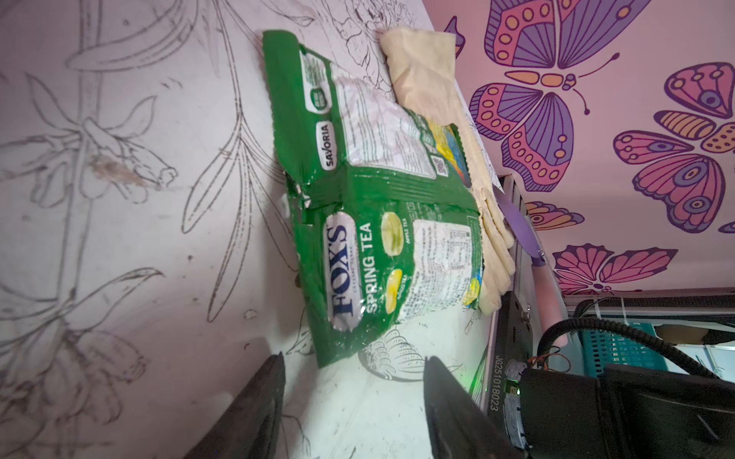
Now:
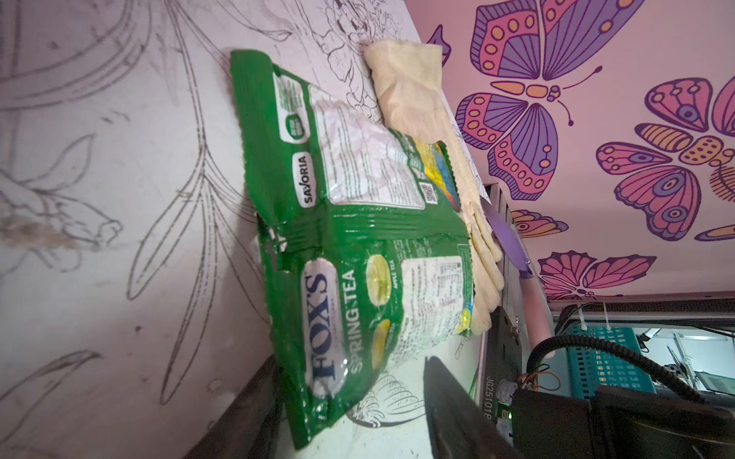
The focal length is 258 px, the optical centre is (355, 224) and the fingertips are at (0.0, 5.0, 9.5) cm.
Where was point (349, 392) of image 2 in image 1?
[365, 329]
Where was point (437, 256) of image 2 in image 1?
[447, 222]
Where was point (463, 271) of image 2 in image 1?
[472, 241]
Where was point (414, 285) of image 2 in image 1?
[424, 243]
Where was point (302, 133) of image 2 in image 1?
[324, 104]
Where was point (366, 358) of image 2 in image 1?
[381, 300]
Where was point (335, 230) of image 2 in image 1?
[354, 188]
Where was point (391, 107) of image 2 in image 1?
[405, 91]
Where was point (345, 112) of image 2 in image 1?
[363, 87]
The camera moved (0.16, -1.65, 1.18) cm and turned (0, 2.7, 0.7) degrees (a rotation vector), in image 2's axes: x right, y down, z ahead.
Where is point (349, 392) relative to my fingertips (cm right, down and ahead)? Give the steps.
In image 1: (365, 329)
Lens distortion: small
Without the rotation = (365, 329) rotated by (0, -2.7, -0.7) degrees = (354, 329)
Shift in y = 329 − 392 = -63 px
Pixels from centre = 329 − 224 = 105 px
Depth = (focal length × move down − pixels from centre × move ahead) / shift = (258 × (-1.65) − 105 × 1.18) / (-63) = (-425.7 − 123.9) / (-63) = -549.6 / (-63) = 8.7 cm
Right of the camera ≈ -0.2 cm
Down from the camera ≈ 5.3 cm
Offset = (right, down, depth) − fingertips = (-0.2, 5.3, 8.7) − (0.0, 5.0, 9.5) = (-0.2, 0.3, -0.8) cm
Between the fingers? yes
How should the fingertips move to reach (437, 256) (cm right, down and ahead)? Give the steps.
In image 1: (447, 222)
Lens distortion: small
Without the rotation = (447, 222) rotated by (0, -2.7, -0.7) degrees = (433, 221)
Shift in y = 221 − 256 = -35 px
Pixels from centre = 221 − 224 = -3 px
Depth = (focal length × move down − pixels from centre × move ahead) / shift = (258 × (-1.65) − (-3) × 1.18) / (-35) = (-425.7 − (-3.54)) / (-35) = -422.16 / (-35) = 12.1 cm
Right of the camera = (x − centre x) × depth / focal length = (437 − 355) × 12.1 / 258 = 3.8 cm
Down from the camera = (y − centre y) × depth / focal length = (256 − 224) × 12.1 / 258 = 1.5 cm
Offset = (right, down, depth) − fingertips = (3.8, 1.5, 12.1) − (0.0, 5.0, 9.5) = (3.8, -3.5, 2.6) cm
Between the fingers? no
